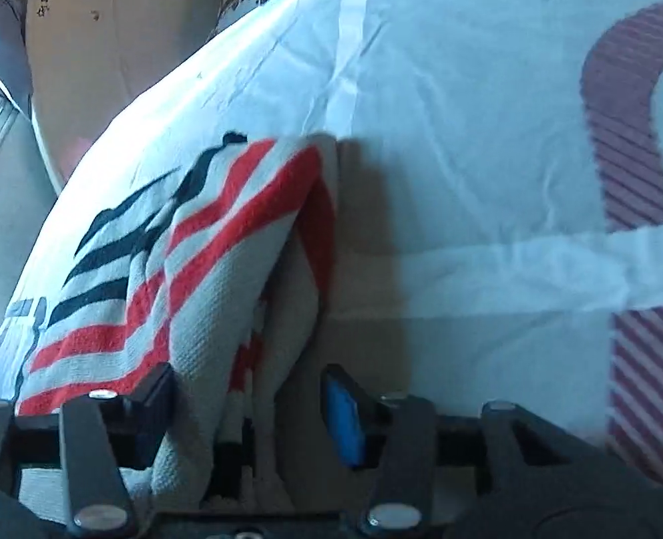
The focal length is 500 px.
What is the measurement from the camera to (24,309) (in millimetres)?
589

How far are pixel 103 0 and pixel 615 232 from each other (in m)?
1.29

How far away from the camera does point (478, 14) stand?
0.739ft

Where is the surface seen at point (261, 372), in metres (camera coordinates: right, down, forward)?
(-0.023, 0.034, 0.164)

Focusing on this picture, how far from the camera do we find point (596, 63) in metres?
0.17

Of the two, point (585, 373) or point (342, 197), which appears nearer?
point (585, 373)

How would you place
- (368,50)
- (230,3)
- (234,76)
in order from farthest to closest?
(230,3) > (234,76) > (368,50)

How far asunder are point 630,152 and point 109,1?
1280 mm

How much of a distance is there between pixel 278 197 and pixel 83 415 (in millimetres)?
111

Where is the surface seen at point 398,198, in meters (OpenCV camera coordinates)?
(0.030, -0.031, 0.215)

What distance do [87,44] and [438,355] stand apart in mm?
1182

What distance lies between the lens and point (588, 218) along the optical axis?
152mm

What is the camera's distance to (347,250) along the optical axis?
223mm

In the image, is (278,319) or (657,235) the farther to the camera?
(278,319)

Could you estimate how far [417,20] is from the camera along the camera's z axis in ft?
0.84

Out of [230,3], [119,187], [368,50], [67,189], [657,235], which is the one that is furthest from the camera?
[230,3]

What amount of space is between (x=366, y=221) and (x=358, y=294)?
1.38 inches

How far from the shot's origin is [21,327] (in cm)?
56.5

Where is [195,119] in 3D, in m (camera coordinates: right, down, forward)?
(-0.120, -0.137, 0.427)

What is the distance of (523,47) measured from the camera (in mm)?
197

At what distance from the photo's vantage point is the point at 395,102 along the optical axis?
242 millimetres

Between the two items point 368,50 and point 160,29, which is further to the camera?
point 160,29

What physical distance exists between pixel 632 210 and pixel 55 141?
1.11 m
